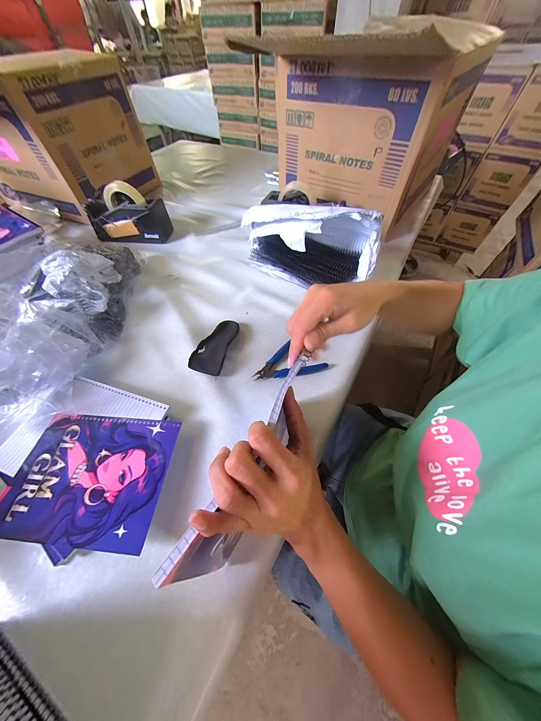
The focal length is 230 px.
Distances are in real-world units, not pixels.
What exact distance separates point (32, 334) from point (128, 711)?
453 millimetres

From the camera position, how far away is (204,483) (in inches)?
11.96

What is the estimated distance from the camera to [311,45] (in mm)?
1121

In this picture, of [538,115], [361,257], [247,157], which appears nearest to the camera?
[361,257]

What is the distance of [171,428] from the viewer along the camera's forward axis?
322 mm

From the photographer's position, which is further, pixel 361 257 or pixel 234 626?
pixel 361 257

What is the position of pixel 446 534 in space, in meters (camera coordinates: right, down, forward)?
(0.144, 0.143, 0.189)

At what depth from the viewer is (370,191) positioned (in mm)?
530

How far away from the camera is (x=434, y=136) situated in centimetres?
47.2

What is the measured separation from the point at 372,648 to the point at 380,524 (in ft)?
0.471

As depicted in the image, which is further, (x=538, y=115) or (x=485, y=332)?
(x=538, y=115)

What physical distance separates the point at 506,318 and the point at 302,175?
56.4cm

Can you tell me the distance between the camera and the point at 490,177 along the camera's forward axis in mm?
1334

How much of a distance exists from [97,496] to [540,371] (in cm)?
45.7

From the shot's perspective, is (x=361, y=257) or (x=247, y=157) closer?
(x=361, y=257)

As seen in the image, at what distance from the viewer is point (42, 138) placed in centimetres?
53.3

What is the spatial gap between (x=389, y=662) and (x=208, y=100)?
3.020 metres

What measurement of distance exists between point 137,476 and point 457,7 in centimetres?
212.5

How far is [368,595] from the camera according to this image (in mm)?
193

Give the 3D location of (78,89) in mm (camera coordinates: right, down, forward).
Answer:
(-467, -660, 560)

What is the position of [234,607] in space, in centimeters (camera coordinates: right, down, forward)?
(-3.7, 25.4, 23.6)

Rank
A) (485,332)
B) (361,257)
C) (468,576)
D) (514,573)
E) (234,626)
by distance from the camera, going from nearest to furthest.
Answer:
1. (514,573)
2. (468,576)
3. (234,626)
4. (485,332)
5. (361,257)

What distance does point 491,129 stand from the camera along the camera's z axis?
121.4cm
